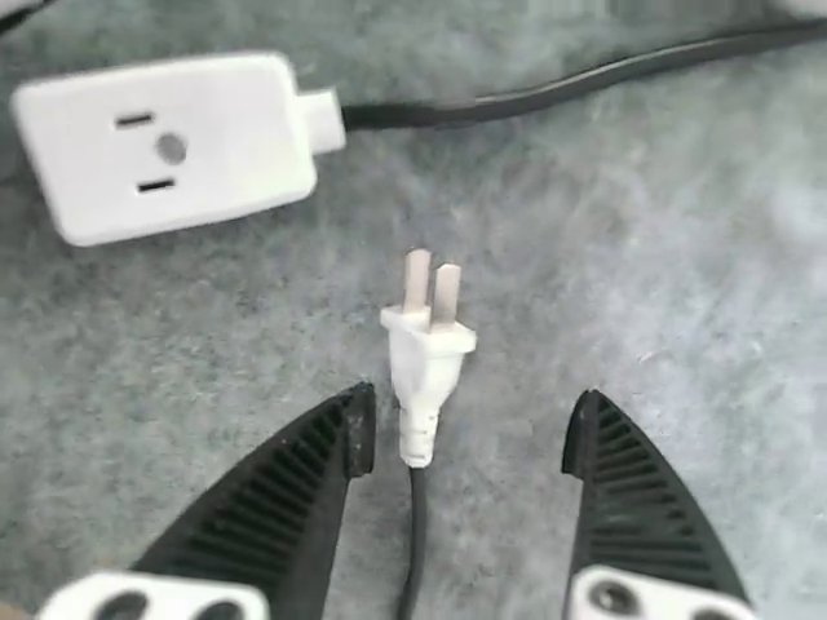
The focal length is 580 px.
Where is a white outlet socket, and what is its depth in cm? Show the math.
Pixel: (168, 125)
Opposite edges: (34, 169), (338, 109)
Size in the image = √((338 − 34)² + (169 − 109)²) = 310 px
Actual size ≈ 5.6 cm
Depth = focal length × actual size ÷ size in the image = 580 × 5.6 ÷ 310 = 10.5 cm
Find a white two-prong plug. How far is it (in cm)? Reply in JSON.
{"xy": [424, 349], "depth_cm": 13.2}
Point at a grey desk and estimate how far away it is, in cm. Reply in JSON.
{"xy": [671, 258], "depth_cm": 15.5}
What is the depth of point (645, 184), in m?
0.15
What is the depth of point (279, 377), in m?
0.14
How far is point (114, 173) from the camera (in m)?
0.11
